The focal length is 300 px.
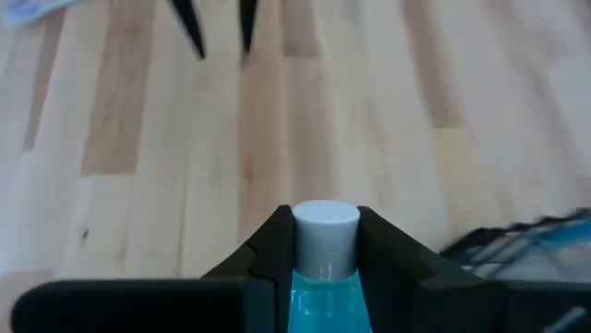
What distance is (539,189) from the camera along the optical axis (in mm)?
259

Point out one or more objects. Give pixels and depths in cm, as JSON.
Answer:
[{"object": "white cap", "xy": [325, 227], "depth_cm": 8.8}]

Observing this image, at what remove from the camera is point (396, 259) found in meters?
0.067

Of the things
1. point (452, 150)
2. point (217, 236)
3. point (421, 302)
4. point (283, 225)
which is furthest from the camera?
point (452, 150)

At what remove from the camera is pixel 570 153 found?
0.273 metres

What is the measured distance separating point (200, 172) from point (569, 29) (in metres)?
0.414

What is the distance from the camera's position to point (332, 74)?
292 mm

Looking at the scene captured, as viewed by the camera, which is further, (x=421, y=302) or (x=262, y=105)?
(x=262, y=105)

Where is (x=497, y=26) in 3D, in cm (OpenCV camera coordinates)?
(21.9, -15.2, 32.1)

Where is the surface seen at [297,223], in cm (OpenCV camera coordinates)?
(0.1, 1.7, 9.2)

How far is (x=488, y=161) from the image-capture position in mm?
267

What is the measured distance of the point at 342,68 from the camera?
0.968 ft

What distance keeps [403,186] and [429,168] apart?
3.1cm

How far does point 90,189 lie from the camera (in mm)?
245

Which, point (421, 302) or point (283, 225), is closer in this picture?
point (421, 302)

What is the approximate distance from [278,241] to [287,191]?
17.4 centimetres

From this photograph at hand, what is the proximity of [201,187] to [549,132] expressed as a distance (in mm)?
323

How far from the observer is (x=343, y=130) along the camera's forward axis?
272 millimetres
